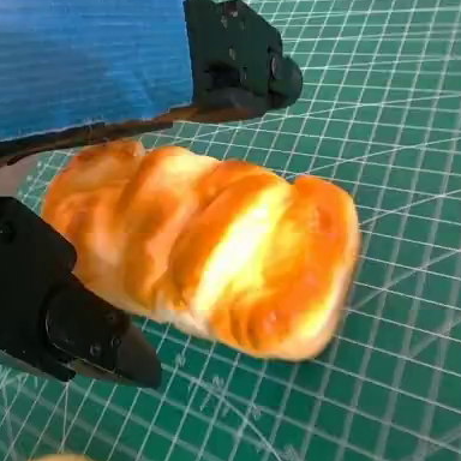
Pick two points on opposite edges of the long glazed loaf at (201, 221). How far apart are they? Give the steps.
Real size ≈ 5.5 cm
Edge pixels: (179, 325), (215, 159)
Size in the image = √((215 - 179)² + (325 - 159)²) = 170 px
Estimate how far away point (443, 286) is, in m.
0.14
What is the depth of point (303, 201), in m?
0.14
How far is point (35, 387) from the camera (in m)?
0.18
